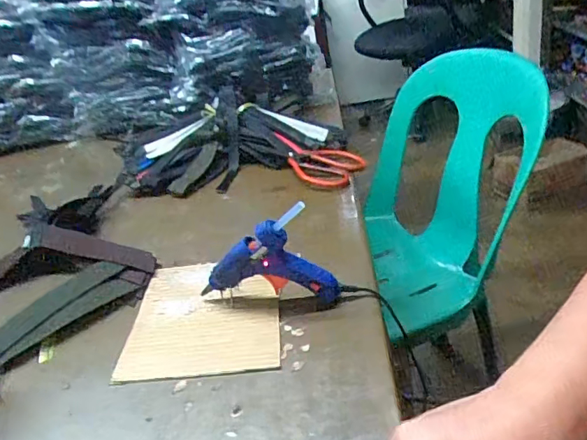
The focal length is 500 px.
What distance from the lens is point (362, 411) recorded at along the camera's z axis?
0.400 meters

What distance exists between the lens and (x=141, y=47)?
96.0cm

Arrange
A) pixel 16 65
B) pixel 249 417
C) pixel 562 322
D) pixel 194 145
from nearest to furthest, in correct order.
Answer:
pixel 562 322
pixel 249 417
pixel 194 145
pixel 16 65

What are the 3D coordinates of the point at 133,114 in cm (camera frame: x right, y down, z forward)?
(-32.8, -21.7, 103.3)

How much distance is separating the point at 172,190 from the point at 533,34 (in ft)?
5.446

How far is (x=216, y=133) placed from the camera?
82.5cm

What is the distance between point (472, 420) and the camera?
25.7 centimetres

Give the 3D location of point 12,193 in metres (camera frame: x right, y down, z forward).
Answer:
(-0.624, -0.060, 1.119)

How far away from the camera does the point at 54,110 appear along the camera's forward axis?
3.385ft

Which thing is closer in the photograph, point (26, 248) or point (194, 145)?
point (26, 248)

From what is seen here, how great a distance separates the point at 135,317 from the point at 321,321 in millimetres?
207

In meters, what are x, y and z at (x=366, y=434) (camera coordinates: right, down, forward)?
(0.055, 0.163, 0.382)

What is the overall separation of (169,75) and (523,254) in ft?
4.194

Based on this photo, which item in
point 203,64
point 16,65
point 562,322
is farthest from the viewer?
point 16,65

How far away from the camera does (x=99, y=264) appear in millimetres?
593

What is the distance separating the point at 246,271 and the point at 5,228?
0.896 metres

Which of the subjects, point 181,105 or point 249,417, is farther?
point 181,105

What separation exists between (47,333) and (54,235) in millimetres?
153

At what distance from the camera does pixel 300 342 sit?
0.473 meters

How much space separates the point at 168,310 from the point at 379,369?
0.236 meters

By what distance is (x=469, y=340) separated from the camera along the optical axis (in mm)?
1048

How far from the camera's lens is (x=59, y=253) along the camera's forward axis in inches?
24.75

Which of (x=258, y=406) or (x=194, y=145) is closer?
(x=258, y=406)
